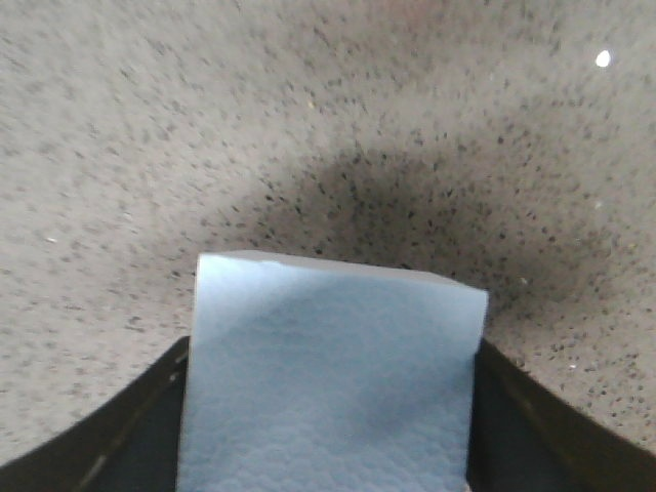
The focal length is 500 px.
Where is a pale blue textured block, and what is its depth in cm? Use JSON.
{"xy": [331, 376], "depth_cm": 9.8}
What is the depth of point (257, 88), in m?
0.192
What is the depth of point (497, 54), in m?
0.192
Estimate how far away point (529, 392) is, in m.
0.086
